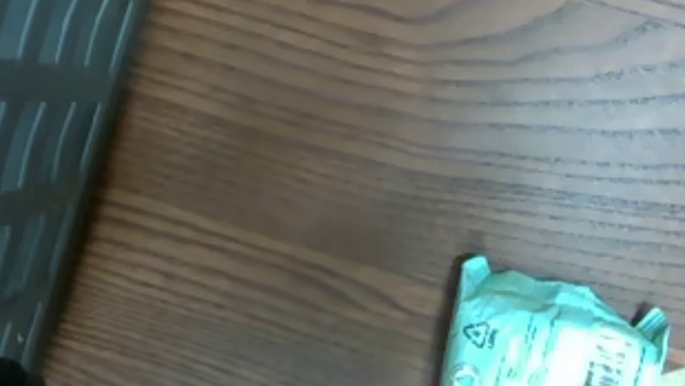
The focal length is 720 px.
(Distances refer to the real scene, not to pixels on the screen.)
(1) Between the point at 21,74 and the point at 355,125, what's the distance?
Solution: ~12.8 centimetres
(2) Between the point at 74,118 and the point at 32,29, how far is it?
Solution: ~5.9 centimetres
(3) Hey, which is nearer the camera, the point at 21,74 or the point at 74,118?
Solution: the point at 21,74
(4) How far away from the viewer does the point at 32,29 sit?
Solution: ~19.2 centimetres
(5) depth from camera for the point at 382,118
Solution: ~28.3 centimetres
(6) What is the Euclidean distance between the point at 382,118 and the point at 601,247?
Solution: ~9.9 centimetres
